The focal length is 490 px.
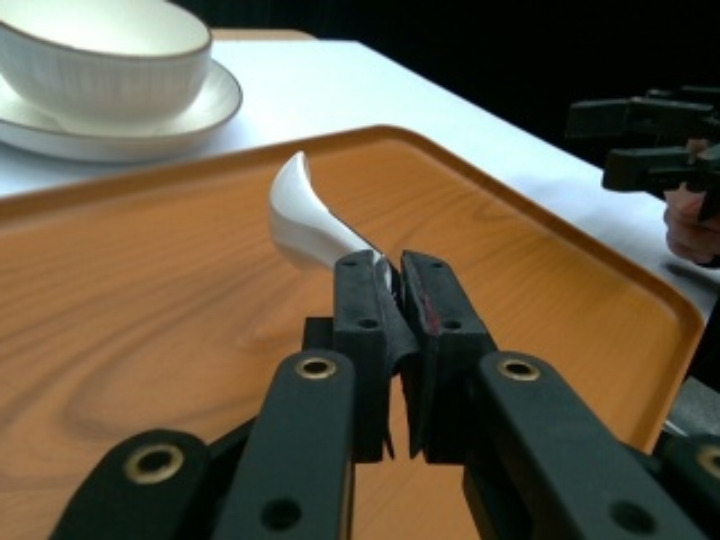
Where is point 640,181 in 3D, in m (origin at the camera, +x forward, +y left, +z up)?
(0.274, -0.154, 0.049)

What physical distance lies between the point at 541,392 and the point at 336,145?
1.044 ft

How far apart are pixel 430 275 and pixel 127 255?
6.83 inches

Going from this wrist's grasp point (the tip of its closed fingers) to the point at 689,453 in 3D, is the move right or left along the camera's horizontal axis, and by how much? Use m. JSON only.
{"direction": "right", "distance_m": 0.034}

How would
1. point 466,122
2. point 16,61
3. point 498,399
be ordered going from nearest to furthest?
1. point 498,399
2. point 16,61
3. point 466,122

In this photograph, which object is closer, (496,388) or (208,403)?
(496,388)

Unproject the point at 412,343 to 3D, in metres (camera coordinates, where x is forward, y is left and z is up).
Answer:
(0.087, -0.009, -0.013)

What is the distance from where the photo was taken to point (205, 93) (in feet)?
1.102

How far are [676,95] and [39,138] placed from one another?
1.319ft

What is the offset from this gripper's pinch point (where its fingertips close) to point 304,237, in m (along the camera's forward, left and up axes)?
(0.043, 0.023, 0.018)

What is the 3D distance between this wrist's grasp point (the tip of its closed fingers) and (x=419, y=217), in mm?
220

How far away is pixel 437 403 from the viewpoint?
7.9 cm

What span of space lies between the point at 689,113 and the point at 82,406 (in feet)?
1.237

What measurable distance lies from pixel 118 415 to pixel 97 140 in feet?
0.484

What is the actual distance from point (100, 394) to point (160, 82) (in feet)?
0.535

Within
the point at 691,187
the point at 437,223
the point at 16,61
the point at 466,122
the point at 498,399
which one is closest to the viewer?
the point at 498,399

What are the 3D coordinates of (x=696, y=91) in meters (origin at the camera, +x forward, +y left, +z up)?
(0.346, -0.233, 0.124)

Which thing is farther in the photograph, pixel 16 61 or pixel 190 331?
pixel 16 61

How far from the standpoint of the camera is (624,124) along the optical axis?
342mm

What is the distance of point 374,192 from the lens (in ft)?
1.097

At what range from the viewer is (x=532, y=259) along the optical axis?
325 mm

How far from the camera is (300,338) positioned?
216 millimetres

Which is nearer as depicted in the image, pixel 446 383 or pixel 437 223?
pixel 446 383

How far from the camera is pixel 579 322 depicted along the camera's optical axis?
286 mm

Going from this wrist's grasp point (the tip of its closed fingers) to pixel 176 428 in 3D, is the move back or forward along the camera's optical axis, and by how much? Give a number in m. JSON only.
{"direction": "forward", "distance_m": 0.053}

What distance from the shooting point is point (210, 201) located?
0.273 meters

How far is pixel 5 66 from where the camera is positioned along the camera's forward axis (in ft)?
0.760
